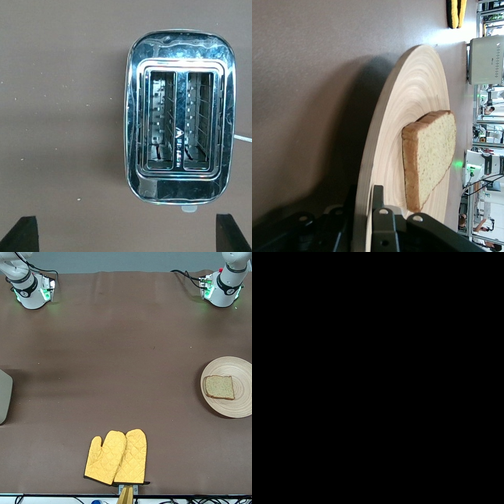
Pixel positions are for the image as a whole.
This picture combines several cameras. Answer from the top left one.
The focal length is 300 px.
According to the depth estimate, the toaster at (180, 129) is 0.424 metres from the camera.
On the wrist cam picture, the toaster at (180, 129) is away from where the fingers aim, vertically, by 0.003 metres up.
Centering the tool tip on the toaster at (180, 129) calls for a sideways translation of 0.060 metres to the right.
